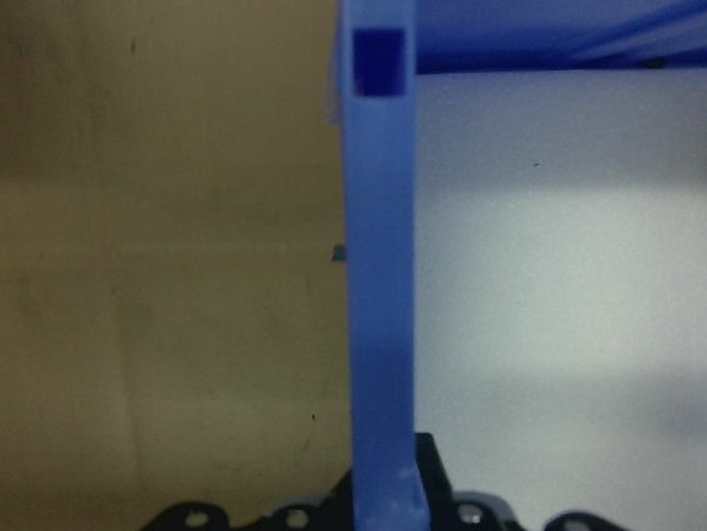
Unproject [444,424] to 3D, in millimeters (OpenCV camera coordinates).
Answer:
(59, 102, 367)

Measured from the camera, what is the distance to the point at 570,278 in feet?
1.112

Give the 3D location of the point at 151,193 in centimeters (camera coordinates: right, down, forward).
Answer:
(-11.5, -4.1, 32.6)

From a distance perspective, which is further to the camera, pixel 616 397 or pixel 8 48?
pixel 616 397

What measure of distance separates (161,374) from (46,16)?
0.212 meters

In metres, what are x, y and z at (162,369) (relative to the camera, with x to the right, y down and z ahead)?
(-0.119, 0.065, 0.357)

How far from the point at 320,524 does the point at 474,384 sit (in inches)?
10.32

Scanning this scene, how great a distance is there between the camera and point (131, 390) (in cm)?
36.1

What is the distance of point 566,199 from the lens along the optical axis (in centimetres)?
32.8

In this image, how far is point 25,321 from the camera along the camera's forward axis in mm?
347

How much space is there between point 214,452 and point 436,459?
0.885ft

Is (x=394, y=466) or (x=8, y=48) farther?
(x=8, y=48)

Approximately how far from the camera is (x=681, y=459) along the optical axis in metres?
0.375

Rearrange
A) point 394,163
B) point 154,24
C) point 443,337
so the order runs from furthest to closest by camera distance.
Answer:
point 443,337, point 154,24, point 394,163

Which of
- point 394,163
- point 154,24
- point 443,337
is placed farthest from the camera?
point 443,337

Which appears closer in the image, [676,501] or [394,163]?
[394,163]

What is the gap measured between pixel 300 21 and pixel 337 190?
0.300 ft

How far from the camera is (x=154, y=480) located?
1.245 ft

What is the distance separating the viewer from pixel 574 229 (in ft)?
1.086

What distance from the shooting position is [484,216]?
1.078 ft

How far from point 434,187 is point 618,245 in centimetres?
11.4

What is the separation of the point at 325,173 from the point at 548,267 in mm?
142

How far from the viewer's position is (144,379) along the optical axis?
35.9 cm
